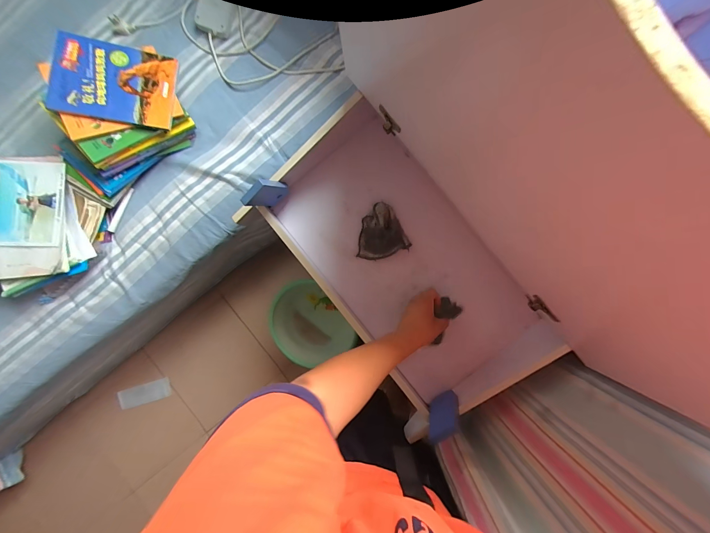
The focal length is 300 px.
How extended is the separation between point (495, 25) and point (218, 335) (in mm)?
1355

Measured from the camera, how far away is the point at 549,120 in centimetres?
49.5

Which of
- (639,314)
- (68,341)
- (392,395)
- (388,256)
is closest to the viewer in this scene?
(639,314)

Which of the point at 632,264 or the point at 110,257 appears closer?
the point at 632,264

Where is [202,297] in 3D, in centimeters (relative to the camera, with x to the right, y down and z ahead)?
(-59.6, 12.1, 117.0)

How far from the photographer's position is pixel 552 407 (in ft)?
1.76

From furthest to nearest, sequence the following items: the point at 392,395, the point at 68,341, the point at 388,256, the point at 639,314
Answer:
the point at 68,341 > the point at 392,395 > the point at 388,256 > the point at 639,314

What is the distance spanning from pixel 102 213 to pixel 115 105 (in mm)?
275

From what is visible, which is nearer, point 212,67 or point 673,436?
point 673,436

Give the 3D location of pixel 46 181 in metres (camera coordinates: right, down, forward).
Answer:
(-0.730, -0.201, 0.707)

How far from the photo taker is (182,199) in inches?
30.80

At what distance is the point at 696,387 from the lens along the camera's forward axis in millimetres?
376

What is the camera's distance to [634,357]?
444 millimetres

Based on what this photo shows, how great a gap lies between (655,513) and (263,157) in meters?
0.92

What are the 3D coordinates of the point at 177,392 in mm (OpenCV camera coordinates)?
(-801, 570, 1348)

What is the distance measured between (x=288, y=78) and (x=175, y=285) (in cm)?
63.3

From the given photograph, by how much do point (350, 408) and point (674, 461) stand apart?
1.326ft

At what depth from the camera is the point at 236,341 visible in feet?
4.47

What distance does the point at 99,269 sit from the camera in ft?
2.59

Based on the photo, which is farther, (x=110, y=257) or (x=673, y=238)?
(x=110, y=257)

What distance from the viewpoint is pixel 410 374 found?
2.207 ft

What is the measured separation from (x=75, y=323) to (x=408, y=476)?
950mm

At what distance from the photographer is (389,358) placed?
1.480ft
